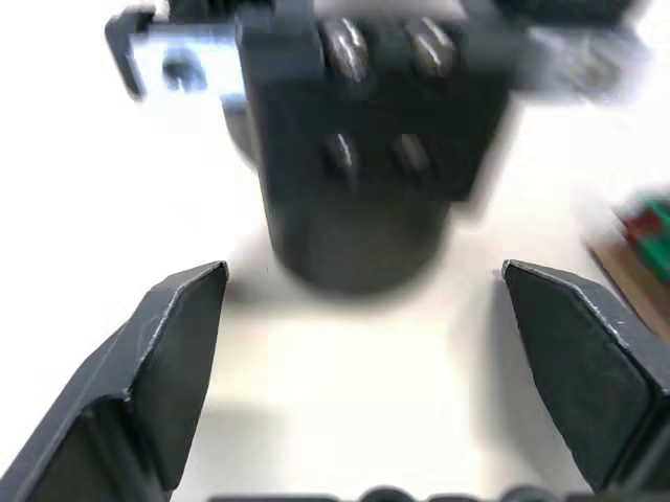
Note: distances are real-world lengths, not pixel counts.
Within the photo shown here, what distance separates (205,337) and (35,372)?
38mm

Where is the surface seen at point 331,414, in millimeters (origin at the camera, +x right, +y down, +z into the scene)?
(-1, 34, 83)

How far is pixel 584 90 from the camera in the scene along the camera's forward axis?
67 mm

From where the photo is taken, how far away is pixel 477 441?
80mm

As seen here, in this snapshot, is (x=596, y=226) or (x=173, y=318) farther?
(x=596, y=226)

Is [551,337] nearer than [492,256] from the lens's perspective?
Yes

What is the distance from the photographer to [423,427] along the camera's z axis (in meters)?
0.081

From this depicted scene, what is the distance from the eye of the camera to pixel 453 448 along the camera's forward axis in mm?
79

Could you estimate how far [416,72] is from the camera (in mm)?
55

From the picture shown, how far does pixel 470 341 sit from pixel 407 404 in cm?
2.1

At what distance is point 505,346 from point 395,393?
0.028m

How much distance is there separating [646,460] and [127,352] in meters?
0.078

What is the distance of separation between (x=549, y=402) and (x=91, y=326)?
102mm

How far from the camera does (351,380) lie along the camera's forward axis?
8.8cm

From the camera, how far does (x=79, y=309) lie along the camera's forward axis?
0.097 meters

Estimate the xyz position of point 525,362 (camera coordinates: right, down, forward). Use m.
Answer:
(0.042, 0.025, 0.090)

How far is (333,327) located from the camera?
0.096 meters

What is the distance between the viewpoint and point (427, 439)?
80 mm

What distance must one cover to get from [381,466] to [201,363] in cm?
4.0

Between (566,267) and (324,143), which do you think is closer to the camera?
(324,143)

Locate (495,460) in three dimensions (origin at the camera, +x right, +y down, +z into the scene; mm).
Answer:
(31, 41, 78)
